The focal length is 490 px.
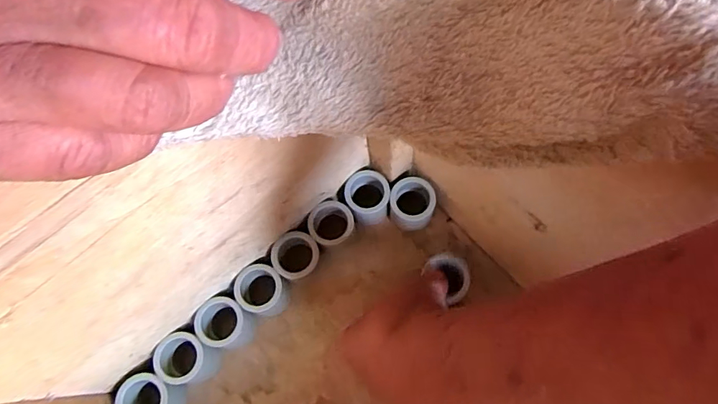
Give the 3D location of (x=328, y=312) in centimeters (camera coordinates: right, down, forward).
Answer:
(-2.2, 7.9, 35.1)

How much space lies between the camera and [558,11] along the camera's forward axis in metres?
0.131

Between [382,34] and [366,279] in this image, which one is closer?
[382,34]

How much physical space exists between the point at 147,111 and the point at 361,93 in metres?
0.079

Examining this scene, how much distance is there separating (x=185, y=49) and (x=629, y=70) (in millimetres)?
111

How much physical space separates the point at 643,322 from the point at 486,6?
99mm

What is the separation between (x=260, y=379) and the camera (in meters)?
0.340

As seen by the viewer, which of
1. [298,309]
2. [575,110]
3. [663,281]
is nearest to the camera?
[663,281]

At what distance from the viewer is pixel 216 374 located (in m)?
0.342

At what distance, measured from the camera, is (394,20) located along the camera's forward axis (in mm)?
157

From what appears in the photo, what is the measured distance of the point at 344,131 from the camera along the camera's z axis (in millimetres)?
179

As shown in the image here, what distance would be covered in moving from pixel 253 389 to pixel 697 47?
318 millimetres

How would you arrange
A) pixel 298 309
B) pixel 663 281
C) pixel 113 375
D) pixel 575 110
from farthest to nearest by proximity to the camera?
pixel 298 309, pixel 113 375, pixel 575 110, pixel 663 281

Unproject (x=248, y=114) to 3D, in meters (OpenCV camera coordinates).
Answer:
(-0.038, -0.030, 0.167)

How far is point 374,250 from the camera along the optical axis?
0.363 meters

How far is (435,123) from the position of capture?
16.8 centimetres

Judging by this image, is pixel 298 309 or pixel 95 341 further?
pixel 298 309

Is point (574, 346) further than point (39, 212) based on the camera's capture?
No

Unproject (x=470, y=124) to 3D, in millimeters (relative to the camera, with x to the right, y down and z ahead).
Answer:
(37, -26, 162)

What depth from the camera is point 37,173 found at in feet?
0.381

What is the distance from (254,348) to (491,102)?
0.260 metres

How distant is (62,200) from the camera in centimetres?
15.9

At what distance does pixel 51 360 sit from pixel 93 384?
2.62 inches
